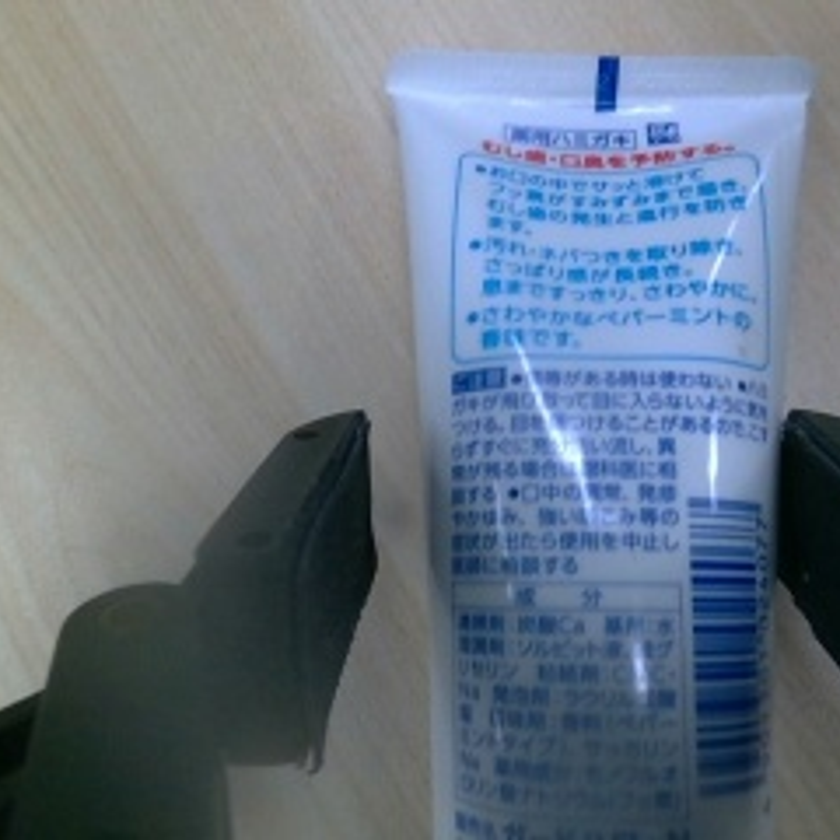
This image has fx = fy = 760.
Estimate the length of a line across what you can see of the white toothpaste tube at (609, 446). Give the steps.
Physical size ~ 3.8 cm
Endpoints: (425, 446), (778, 446)
Size in pixels = 778 - 425 = 353 px
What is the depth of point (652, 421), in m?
0.09
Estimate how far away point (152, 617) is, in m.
0.07
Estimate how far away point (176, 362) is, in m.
0.12
